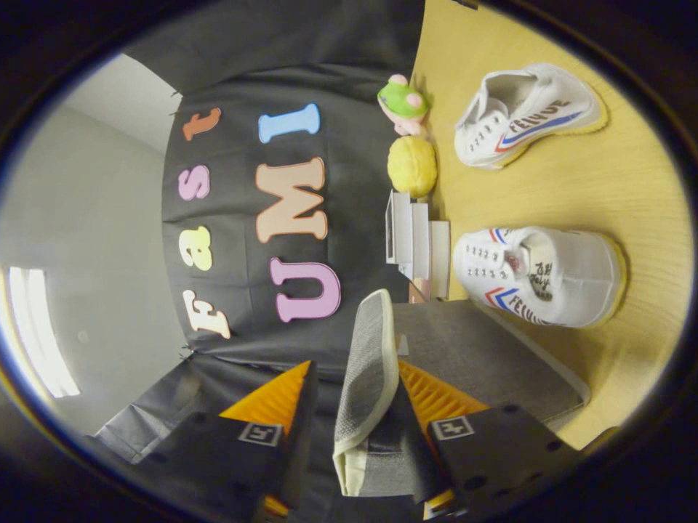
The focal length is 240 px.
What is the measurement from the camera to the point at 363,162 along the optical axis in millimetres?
865

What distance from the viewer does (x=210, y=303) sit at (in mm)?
1137

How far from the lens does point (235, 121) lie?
0.876 meters

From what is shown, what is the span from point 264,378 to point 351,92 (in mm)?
1596

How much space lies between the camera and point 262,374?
104.8 centimetres

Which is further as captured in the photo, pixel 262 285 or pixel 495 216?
pixel 262 285

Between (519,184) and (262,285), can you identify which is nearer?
(519,184)

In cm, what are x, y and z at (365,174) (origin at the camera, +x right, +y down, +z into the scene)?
(6.3, -39.2, 87.9)

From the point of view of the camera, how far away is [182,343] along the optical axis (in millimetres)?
1281

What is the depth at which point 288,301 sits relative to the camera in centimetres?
106.4

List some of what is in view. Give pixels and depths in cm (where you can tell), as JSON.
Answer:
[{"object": "storage box", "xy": [484, 359]}, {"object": "wooden worktop", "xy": [608, 181]}, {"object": "green-and-pink toy", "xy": [404, 103], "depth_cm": 41.3}, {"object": "small white stepped stand", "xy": [411, 243], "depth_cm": 47.2}, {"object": "yellow ball-like toy", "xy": [413, 165], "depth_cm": 46.0}]

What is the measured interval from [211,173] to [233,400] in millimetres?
1279

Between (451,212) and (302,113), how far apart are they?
0.855m

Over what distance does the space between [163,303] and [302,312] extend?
1.063 meters

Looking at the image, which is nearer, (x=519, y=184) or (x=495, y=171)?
(x=519, y=184)

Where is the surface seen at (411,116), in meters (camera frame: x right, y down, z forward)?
(0.141, -0.384, 0.438)

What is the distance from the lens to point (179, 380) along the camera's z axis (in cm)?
93.2

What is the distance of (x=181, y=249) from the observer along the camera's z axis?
1.078m
